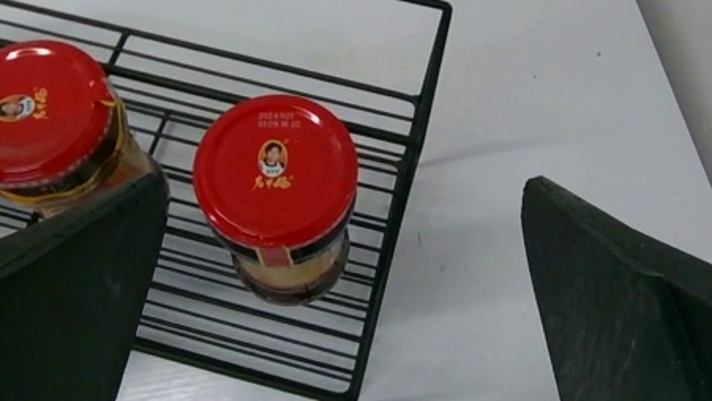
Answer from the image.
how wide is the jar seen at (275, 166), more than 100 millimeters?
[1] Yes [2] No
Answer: [2] No
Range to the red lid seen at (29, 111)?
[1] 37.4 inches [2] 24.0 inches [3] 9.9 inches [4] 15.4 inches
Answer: [3] 9.9 inches
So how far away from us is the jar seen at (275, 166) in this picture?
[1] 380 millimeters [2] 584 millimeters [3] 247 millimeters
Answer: [3] 247 millimeters
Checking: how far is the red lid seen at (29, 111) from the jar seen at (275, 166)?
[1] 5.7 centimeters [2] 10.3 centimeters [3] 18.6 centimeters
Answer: [2] 10.3 centimeters
